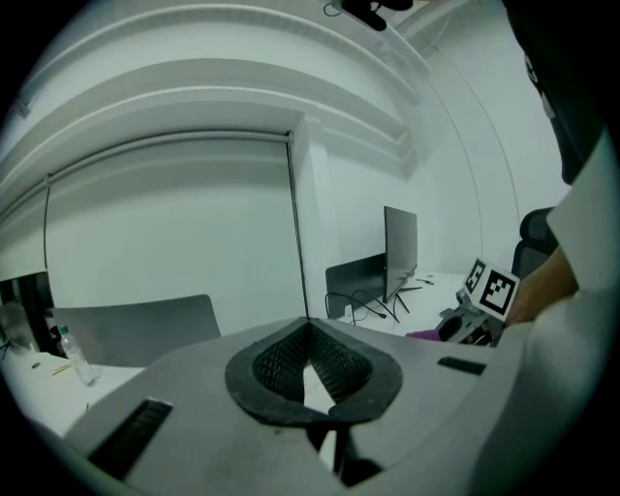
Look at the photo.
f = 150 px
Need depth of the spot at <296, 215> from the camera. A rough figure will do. 79 cm
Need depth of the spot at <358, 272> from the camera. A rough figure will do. 66 cm
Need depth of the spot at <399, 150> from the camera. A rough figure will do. 104 cm
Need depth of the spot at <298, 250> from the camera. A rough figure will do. 80 cm
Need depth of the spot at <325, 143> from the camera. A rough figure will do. 65 cm
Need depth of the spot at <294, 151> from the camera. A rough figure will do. 74 cm
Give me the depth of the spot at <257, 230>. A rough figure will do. 70 cm
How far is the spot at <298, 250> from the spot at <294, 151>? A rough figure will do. 56 cm
